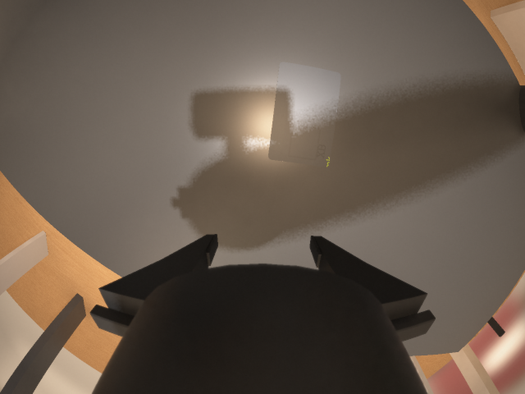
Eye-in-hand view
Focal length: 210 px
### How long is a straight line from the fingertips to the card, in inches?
4.3

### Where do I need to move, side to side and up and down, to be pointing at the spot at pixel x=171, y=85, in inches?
left 3.2 / up 4.2

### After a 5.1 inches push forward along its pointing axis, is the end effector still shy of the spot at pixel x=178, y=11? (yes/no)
No

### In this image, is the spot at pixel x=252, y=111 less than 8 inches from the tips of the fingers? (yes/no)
Yes

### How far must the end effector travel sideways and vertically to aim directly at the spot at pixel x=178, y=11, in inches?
left 3.2 / up 7.4

